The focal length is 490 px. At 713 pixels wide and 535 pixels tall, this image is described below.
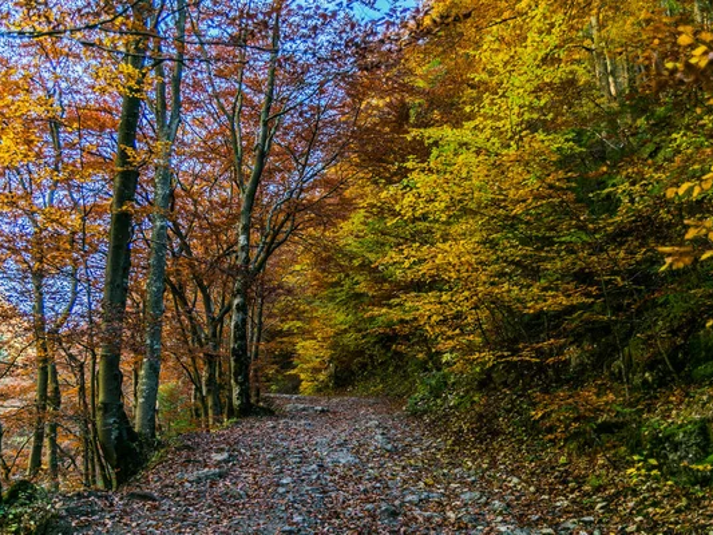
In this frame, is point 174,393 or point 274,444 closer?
point 274,444

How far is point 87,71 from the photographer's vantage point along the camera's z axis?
7810mm

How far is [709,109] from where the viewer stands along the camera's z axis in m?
5.15

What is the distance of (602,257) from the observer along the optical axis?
7.02 meters

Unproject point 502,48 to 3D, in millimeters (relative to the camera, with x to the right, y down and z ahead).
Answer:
(2408, -3615, 8173)

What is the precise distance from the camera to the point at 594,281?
7.91 meters

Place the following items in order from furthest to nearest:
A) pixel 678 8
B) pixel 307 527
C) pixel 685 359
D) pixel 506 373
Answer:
pixel 506 373 > pixel 678 8 > pixel 685 359 > pixel 307 527

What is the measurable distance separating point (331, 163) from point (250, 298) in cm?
458

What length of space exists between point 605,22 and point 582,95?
195cm

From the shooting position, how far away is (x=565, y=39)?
795cm

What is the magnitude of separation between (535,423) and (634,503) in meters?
2.66

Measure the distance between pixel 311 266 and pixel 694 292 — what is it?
36.3 feet

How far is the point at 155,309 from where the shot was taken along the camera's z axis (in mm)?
8640

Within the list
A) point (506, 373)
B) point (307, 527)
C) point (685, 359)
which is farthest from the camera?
point (506, 373)

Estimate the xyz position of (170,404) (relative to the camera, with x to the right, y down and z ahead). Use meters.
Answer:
(-8.45, 6.23, 22.35)

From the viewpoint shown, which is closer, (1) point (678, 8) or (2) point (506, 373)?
(1) point (678, 8)

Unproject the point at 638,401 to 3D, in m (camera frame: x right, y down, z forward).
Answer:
(3.78, 1.80, 6.64)

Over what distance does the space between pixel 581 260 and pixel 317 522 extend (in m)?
4.92

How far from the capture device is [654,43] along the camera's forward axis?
11.0 feet

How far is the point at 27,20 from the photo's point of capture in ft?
15.6

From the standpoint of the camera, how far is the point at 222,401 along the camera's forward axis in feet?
63.0

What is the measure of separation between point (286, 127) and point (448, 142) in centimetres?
686

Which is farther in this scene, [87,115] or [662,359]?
[87,115]
